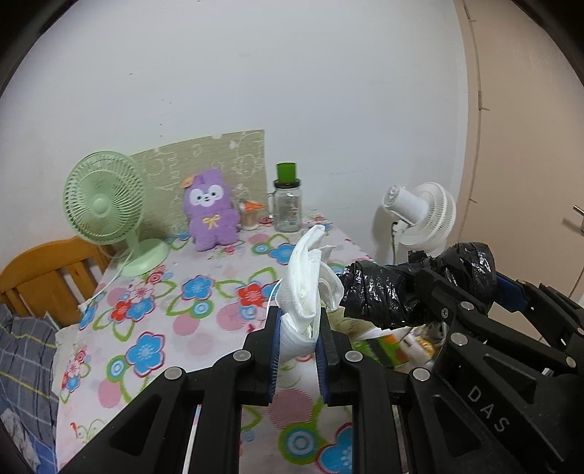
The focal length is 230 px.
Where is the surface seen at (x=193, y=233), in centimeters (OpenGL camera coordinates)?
(-26.5, 5.5, -54.6)

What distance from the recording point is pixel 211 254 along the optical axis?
0.54 metres

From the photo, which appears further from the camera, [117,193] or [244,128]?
[244,128]

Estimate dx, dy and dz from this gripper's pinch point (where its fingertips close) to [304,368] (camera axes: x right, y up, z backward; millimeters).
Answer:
(14, -124, -155)

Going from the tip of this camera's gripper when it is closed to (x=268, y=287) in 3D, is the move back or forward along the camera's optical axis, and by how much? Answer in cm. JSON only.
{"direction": "forward", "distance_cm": 30.3}

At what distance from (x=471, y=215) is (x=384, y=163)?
2.080 feet

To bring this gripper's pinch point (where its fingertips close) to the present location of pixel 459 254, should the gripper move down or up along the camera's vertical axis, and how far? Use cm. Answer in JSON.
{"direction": "up", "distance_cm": 3.5}

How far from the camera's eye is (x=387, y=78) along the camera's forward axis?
23.04 inches

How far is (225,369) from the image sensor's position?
68mm

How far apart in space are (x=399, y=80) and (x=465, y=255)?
88.6 centimetres

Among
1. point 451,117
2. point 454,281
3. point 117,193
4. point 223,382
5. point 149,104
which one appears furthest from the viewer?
point 451,117

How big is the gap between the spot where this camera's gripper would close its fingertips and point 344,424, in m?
0.20

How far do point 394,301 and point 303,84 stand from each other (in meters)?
0.69

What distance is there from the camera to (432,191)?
0.69 metres

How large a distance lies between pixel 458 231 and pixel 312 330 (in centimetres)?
132.9

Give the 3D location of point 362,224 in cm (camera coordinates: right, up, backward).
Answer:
(27.9, 12.7, -89.1)

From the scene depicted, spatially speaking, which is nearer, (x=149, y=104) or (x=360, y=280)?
(x=360, y=280)

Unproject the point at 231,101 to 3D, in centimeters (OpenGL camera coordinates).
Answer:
(-17.8, 43.4, -50.7)

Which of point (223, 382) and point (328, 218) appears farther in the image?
point (328, 218)

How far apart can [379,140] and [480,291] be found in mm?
794

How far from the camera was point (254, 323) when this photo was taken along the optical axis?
0.36 metres

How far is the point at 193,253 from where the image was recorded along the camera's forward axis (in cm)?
55.0

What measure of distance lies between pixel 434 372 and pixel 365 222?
0.89m

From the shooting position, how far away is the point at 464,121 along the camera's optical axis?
753 millimetres

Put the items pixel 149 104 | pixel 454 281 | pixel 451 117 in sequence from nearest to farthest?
pixel 454 281, pixel 149 104, pixel 451 117

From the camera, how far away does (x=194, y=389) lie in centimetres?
6.2

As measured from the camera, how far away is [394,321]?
131mm
